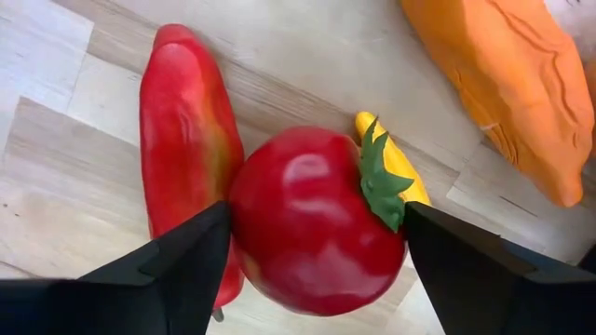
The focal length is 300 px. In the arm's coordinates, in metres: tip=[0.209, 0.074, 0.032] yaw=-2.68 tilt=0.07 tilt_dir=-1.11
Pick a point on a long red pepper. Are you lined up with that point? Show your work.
Long red pepper: at (186, 140)
Spot straight below the gripper: (326, 218)
Offset right in the picture ≈ -0.053 m
Offset up in the picture ≈ 0.026 m
Picture right, in the arm's axes = (cos(yaw), sin(yaw)) = (cos(-2.68), sin(-2.68)) = (-0.895, -0.445)
Picture up, in the arm's axes = (-sin(yaw), cos(yaw)) = (0.445, -0.895)
Move = offset right × picture right + offset up × picture up = -0.053 × (-0.895, -0.445) + 0.026 × (0.445, -0.895) = (0.059, 0.000) m
Goal = tip + move = (0.209, 0.074) + (0.059, 0.000) = (0.268, 0.074) m
Distance to move = √(0.059² + 0.000²) = 0.059 m
Lined up (within 0.02 m)? 0.059 ≥ 0.02, so no
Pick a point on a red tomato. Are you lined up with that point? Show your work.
Red tomato: at (312, 232)
Spot straight below the gripper: (326, 218)
Offset right in the picture ≈ -0.005 m
Offset up in the picture ≈ 0.005 m (as if seen from straight overhead; perspective puts the point's pixel below the landing spot)
Picture right, in the arm's axes = (cos(yaw), sin(yaw)) = (cos(-2.68), sin(-2.68)) = (-0.895, -0.445)
Picture up, in the arm's axes = (-sin(yaw), cos(yaw)) = (0.445, -0.895)
Move = offset right × picture right + offset up × picture up = -0.005 × (-0.895, -0.445) + 0.005 × (0.445, -0.895) = (0.007, -0.002) m
Goal = tip + move = (0.209, 0.074) + (0.007, -0.002) = (0.216, 0.072) m
Distance to move = √(0.007² + (-0.002)²) = 0.007 m
Lined up (within 0.02 m)? 0.007 < 0.02, so yes
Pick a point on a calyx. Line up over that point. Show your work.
Calyx: at (381, 181)
Spot straight below the gripper: (326, 218)
Offset right in the picture ≈ 0.017 m
Offset up in the picture ≈ 0.017 m
Picture right, in the arm's axes = (cos(yaw), sin(yaw)) = (cos(-2.68), sin(-2.68)) = (-0.895, -0.445)
Picture up, in the arm's axes = (-sin(yaw), cos(yaw)) = (0.445, -0.895)
Move = offset right × picture right + offset up × picture up = 0.017 × (-0.895, -0.445) + 0.017 × (0.445, -0.895) = (-0.008, -0.023) m
Goal = tip + move = (0.209, 0.074) + (-0.008, -0.023) = (0.201, 0.051) m
Distance to move = √((-0.008)² + (-0.023)²) = 0.024 m
Lined up before the move (within 0.02 m)? 0.024 ≥ 0.02, so no
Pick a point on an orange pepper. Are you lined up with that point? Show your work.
Orange pepper: at (504, 93)
Spot straight below the gripper: (326, 218)
Offset right in the picture ≈ 0.069 m
Offset up in the picture ≈ 0.044 m
Picture right, in the arm's axes = (cos(yaw), sin(yaw)) = (cos(-2.68), sin(-2.68)) = (-0.895, -0.445)
Picture up, in the arm's axes = (-sin(yaw), cos(yaw)) = (0.445, -0.895)
Move = offset right × picture right + offset up × picture up = 0.069 × (-0.895, -0.445) + 0.044 × (0.445, -0.895) = (-0.042, -0.070) m
Goal = tip + move = (0.209, 0.074) + (-0.042, -0.070) = (0.167, 0.004) m
Distance to move = √((-0.042)² + (-0.070)²) = 0.082 m
Lined up (within 0.02 m)? 0.082 ≥ 0.02, so no
